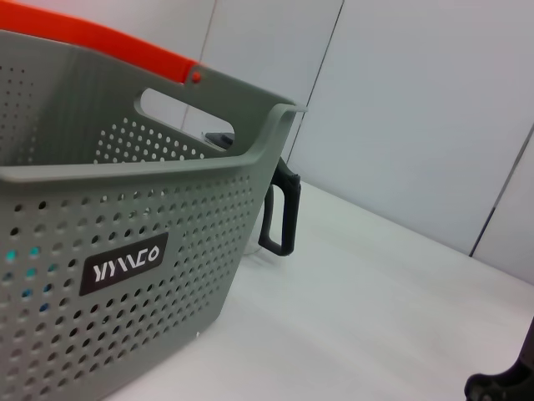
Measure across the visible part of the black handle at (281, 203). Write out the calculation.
Actual span ≈ 9.8 cm
Opposite edges: (275, 253), (287, 167)
Span in the image = √((287 - 275)² + (253 - 167)²) = 87 px
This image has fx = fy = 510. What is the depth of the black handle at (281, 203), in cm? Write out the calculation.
Distance from the camera = focal length · actual span / span in the image = 510 · 9.8 / 87 = 57.4 cm
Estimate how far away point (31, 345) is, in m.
0.232
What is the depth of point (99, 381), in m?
0.290
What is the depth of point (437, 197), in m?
0.925
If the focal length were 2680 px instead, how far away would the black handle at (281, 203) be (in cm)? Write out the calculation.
Distance from the camera = focal length · actual span / span in the image = 2680 · 9.8 / 87 = 301.9 cm
